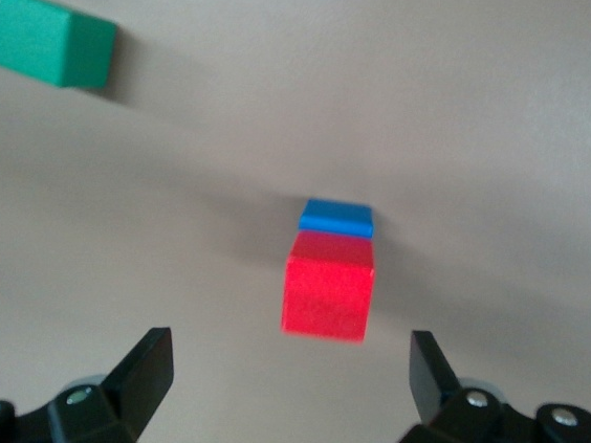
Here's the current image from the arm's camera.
Where the green cube @ [53, 40] is the reference, is the red block @ [328, 292] right or left of it in the photo?
Answer: right
Would a 2 cm gap between the fingers be too small for the red block @ [328, 292]?
Answer: yes
Imagine someone sliding the green cube @ [53, 40] over to the blue block @ [336, 218]. Right or left, in the image?
Answer: right
Picture-wise, does getting the red block @ [328, 292] to the green cube @ [53, 40] require moving it down or up?
Answer: up
To put the green cube @ [53, 40] at the blue block @ [336, 218], which way in the frame must it move? Answer with up or down.
Answer: down
